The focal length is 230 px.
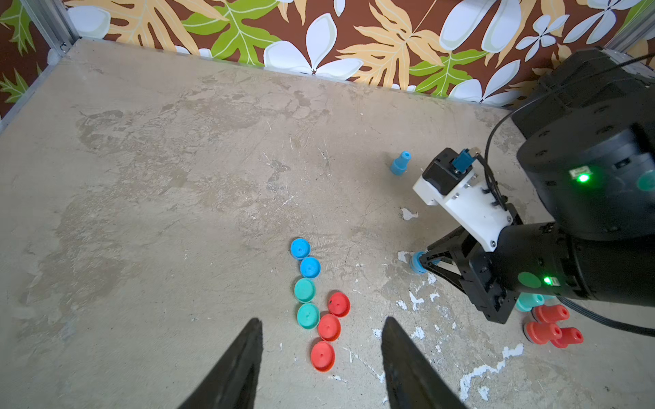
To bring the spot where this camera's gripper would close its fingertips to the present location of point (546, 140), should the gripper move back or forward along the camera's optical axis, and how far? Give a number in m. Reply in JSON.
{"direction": "forward", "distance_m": 0.057}

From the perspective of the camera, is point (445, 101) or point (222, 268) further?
point (445, 101)

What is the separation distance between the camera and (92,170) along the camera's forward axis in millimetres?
295

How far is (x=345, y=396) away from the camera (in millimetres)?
238

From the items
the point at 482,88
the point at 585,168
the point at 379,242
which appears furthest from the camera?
the point at 482,88

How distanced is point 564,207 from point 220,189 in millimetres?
346

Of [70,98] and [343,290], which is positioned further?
[70,98]

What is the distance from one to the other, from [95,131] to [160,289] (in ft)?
0.807

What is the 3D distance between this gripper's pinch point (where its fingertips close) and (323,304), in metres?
0.195

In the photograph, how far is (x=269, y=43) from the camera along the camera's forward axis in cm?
48.9

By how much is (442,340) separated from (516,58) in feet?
2.209

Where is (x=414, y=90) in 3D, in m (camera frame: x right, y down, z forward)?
(0.244, -0.281, 0.621)

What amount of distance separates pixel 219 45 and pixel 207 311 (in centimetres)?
48.7

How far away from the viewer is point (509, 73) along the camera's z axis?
613 millimetres

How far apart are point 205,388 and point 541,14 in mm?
799

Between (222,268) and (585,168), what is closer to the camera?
(585,168)

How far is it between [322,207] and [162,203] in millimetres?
212

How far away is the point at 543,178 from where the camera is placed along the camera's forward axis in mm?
140

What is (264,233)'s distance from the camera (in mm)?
306

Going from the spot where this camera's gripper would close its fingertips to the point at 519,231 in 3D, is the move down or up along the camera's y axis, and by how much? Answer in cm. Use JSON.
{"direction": "up", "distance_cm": 2.5}

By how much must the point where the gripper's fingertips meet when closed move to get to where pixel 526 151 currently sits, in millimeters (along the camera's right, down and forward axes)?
(139, -82, 62)

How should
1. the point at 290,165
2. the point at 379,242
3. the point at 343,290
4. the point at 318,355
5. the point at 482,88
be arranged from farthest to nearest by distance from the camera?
1. the point at 482,88
2. the point at 290,165
3. the point at 379,242
4. the point at 343,290
5. the point at 318,355

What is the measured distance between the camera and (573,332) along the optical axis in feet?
0.982

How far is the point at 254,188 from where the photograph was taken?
336mm

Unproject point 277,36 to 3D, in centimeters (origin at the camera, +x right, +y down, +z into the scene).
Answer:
(-9.8, -32.3, 48.1)

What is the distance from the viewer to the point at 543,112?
1.802ft

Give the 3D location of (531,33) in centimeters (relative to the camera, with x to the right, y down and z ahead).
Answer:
(48.2, -36.6, 53.3)
